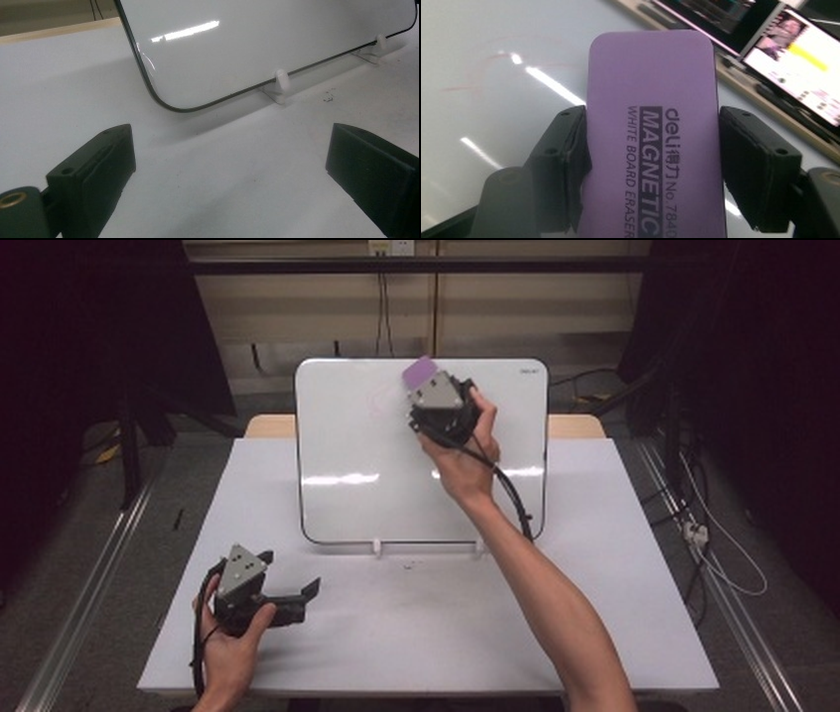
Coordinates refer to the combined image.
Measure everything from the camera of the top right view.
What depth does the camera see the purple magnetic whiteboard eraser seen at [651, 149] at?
9.4 cm
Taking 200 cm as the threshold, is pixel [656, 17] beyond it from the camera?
no
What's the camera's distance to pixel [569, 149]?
7.5 cm
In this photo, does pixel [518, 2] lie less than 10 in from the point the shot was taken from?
yes
